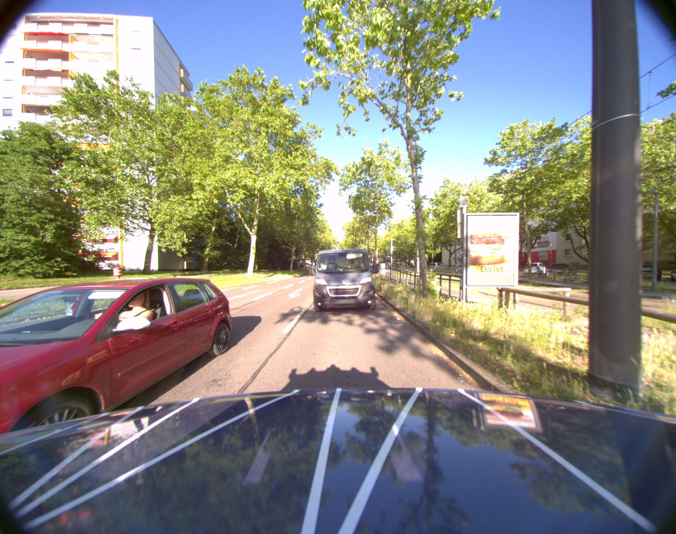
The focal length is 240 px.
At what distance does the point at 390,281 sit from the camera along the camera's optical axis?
16.5 m

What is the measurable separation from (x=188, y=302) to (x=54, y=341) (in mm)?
1512

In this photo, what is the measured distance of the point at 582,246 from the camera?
37249 mm

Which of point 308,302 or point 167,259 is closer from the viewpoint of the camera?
point 308,302

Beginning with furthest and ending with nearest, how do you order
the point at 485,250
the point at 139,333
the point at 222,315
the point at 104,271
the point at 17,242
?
the point at 104,271
the point at 17,242
the point at 485,250
the point at 222,315
the point at 139,333

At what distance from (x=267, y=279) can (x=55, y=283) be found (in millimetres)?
15158

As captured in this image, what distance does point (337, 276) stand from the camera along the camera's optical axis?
770 cm

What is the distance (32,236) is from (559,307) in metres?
25.5

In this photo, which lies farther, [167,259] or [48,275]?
[167,259]

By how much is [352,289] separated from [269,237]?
4596 centimetres

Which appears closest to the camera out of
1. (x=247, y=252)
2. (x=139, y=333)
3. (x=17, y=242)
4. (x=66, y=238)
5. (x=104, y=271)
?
(x=139, y=333)

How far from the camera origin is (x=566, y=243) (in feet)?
143

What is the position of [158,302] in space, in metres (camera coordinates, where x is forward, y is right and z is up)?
(3.15, -2.40, -0.43)

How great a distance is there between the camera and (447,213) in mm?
30990

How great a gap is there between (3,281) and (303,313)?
1804 centimetres

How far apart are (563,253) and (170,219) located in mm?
60486

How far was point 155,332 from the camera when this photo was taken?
294cm

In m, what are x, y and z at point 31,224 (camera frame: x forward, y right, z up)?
(14.52, -18.85, 2.75)

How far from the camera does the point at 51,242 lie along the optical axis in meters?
15.4

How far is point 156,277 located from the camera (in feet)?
70.9

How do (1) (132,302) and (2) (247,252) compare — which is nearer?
(1) (132,302)

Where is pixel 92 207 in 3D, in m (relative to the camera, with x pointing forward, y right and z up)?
(16.18, -16.83, 4.20)

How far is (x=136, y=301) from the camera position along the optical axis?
2883 mm
